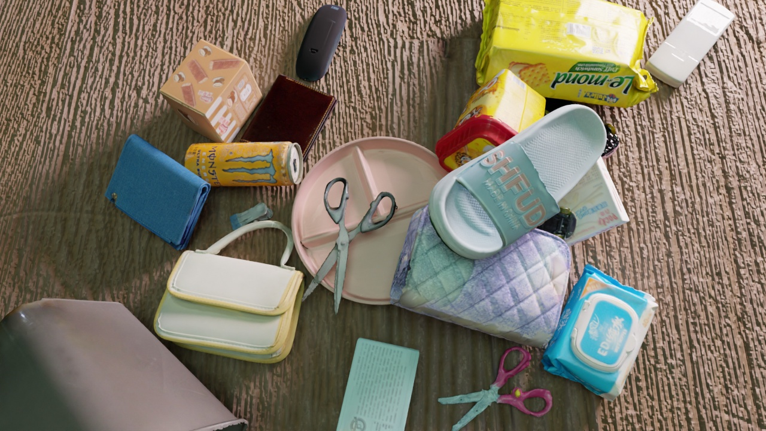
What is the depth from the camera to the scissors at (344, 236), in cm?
69.2
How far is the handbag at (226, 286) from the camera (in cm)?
68.6
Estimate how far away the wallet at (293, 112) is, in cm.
77.6
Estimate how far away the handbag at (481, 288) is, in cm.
64.9
